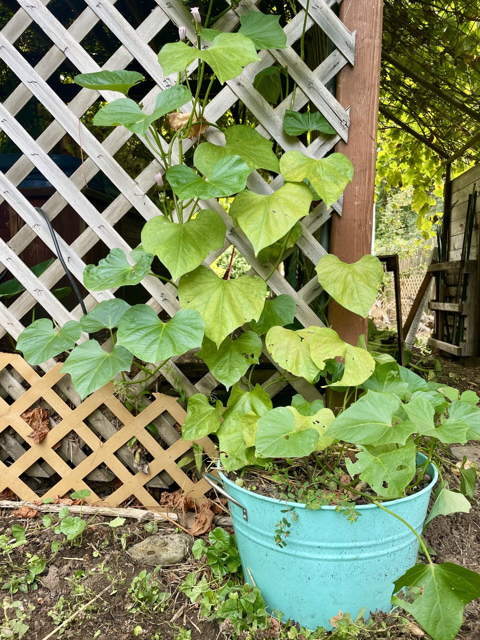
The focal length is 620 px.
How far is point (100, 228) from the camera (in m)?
1.484
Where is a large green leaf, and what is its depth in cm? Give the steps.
Location: (214, 56)
Edges: (158, 59), (255, 52)
Span in the image = sqrt((255 - 158)^2 + (59 - 52)^2) = 97 px
Actual span ≈ 18.4 cm
Depth = focal length * actual span / span in the image = 620 * 18.4 / 97 = 117.6 cm
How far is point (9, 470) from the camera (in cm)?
158.4
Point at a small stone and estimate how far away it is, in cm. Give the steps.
Location: (162, 549)
Edges: (129, 554), (192, 543)
Span in the image = sqrt((192 - 129)^2 + (554 - 543)^2) = 64 px
Actual span ≈ 14.4 cm
Depth = focal length * actual span / span in the image = 620 * 14.4 / 64 = 139.5 cm
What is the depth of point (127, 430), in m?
1.543
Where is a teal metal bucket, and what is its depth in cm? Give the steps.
Location: (327, 553)
Edges: (240, 555), (417, 550)
Span in the image = sqrt((417 - 240)^2 + (555 - 550)^2) = 177 px
Actual span ≈ 32.4 cm
Depth = focal length * actual span / span in the image = 620 * 32.4 / 177 = 113.5 cm
